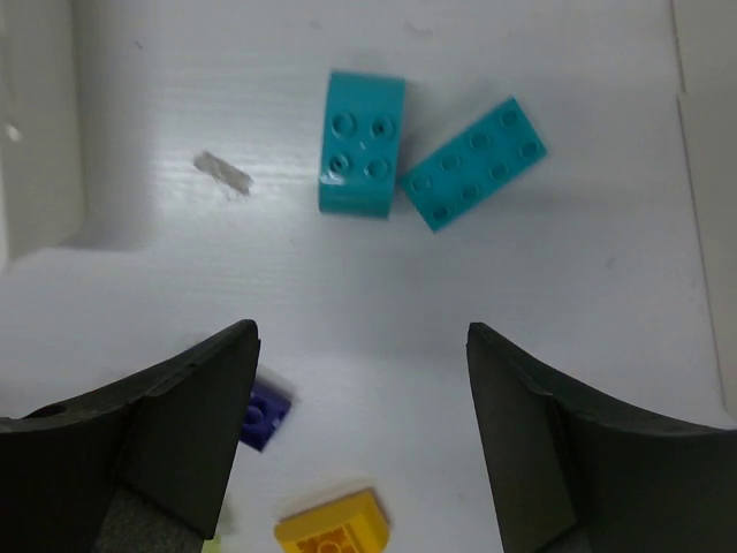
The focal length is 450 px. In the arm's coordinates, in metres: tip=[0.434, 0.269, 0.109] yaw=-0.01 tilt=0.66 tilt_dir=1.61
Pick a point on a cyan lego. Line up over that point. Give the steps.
Cyan lego: pixel (500, 146)
Going straight down, the gripper lands at: (374, 273)
Gap right in the picture ≈ 0.057 m
Gap up in the picture ≈ 0.064 m
Picture right, in the arm's axes = (cos(yaw), sin(yaw)) = (cos(-0.01), sin(-0.01)) = (1.000, -0.010)
Picture up, in the arm's axes = (-sin(yaw), cos(yaw)) = (0.010, 1.000)
Move = gap right × picture right + gap up × picture up = 0.057 × (1.000, -0.010) + 0.064 × (0.010, 1.000) = (0.058, 0.063) m
Goal = tip + move = (0.434, 0.269) + (0.058, 0.063) = (0.492, 0.332) m
Length of the move = √(0.058² + 0.063²) = 0.086 m
Lined up before moving (within 0.02 m)? 0.086 ≥ 0.02, so no
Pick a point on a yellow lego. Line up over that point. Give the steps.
Yellow lego: pixel (349, 524)
Going straight down, the gripper lands at: (374, 273)
Gap right in the picture ≈ -0.014 m
Gap up in the picture ≈ -0.141 m
Picture right, in the arm's axes = (cos(yaw), sin(yaw)) = (cos(-0.01), sin(-0.01)) = (1.000, -0.010)
Picture up, in the arm's axes = (-sin(yaw), cos(yaw)) = (0.010, 1.000)
Move = gap right × picture right + gap up × picture up = -0.014 × (1.000, -0.010) + (-0.141) × (0.010, 1.000) = (-0.015, -0.141) m
Goal = tip + move = (0.434, 0.269) + (-0.015, -0.141) = (0.419, 0.128) m
Length of the move = √((-0.015)² + (-0.141)²) = 0.142 m
Lined up before moving (within 0.02 m)? 0.142 ≥ 0.02, so no
